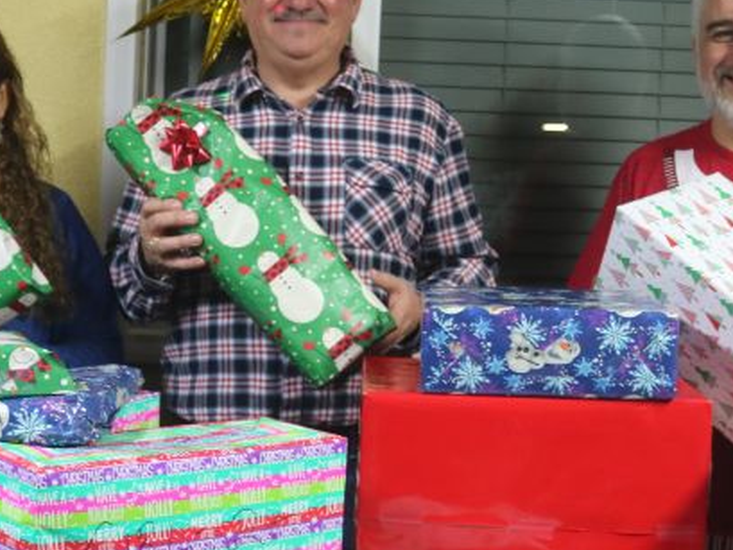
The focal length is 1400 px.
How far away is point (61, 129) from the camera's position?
2.97m

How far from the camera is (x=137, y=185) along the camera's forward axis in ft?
7.97

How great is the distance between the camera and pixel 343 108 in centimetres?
250

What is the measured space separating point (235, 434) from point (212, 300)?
86 cm

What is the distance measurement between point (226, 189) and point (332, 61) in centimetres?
51

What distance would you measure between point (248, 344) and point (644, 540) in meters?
0.85

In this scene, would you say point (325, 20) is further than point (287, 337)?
Yes

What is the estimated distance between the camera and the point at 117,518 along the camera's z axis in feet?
4.47

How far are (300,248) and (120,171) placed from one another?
1015 millimetres

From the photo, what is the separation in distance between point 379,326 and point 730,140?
0.86m

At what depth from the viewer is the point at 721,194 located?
2033mm

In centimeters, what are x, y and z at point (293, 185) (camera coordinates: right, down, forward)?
(-13, -16, 244)

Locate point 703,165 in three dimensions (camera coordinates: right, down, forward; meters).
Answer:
(0.59, -0.19, 2.56)

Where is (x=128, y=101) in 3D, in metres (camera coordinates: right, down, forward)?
(-0.51, -0.37, 2.97)

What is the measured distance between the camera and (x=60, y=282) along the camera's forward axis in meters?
2.25

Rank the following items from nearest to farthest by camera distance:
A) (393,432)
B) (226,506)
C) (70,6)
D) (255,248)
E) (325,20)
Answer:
(226,506) → (393,432) → (255,248) → (325,20) → (70,6)

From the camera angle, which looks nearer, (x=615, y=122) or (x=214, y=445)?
(x=214, y=445)

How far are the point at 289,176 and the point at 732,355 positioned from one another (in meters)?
0.91

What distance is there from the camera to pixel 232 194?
210 cm

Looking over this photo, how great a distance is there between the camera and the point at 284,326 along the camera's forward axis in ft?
6.84

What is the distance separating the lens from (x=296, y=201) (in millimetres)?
2166

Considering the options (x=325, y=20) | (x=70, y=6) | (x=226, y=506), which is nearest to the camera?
(x=226, y=506)
